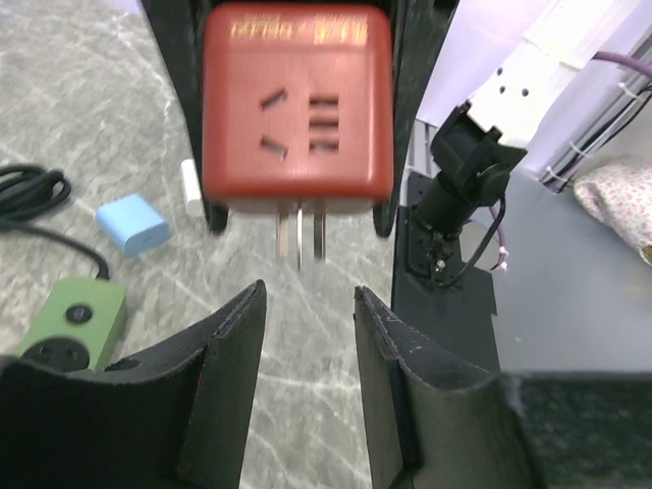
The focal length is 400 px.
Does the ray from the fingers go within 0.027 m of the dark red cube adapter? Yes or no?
no

